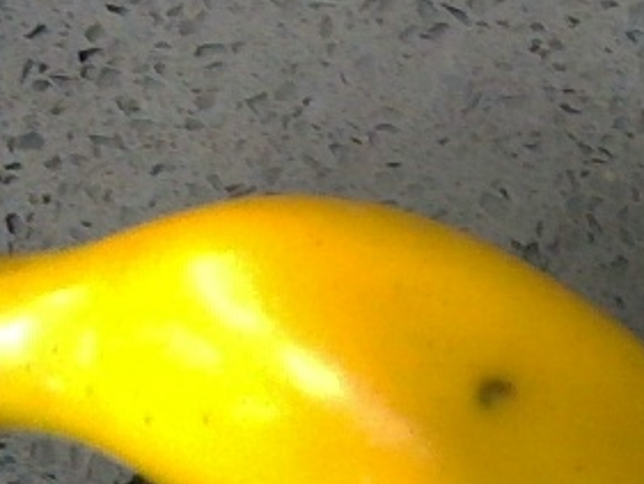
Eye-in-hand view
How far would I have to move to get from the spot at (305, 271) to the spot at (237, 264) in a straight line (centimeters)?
0.6 centimetres
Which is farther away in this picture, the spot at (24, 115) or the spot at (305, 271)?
the spot at (24, 115)
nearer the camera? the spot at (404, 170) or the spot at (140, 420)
the spot at (140, 420)
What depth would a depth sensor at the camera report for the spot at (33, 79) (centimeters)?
11.8 centimetres
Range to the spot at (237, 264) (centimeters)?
8.0 centimetres
